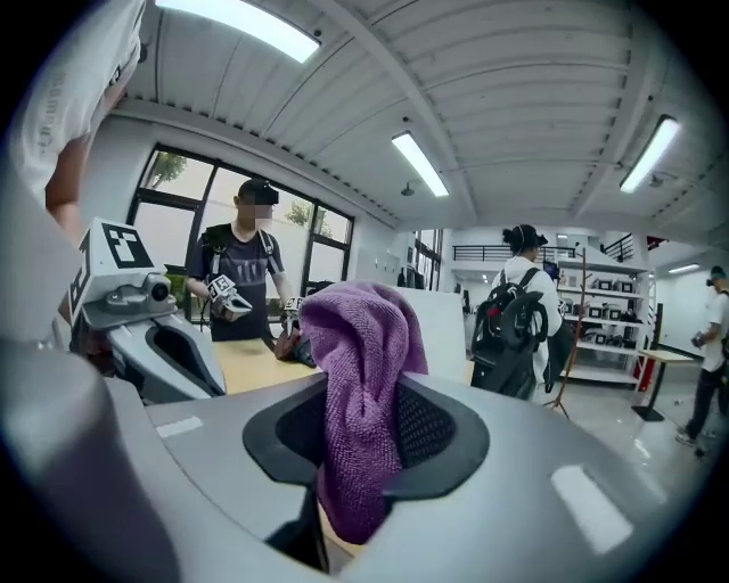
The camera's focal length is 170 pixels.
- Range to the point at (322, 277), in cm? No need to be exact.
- The camera is 317 cm from the point at (322, 277).
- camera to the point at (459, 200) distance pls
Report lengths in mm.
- It's 2758 mm away.
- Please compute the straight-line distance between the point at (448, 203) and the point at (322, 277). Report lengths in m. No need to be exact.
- Somewhere around 2.78 m.
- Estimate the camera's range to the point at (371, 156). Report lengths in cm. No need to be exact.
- It's 203 cm away.
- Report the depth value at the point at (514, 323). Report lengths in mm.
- 371 mm, roughly.
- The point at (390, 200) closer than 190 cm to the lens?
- No.
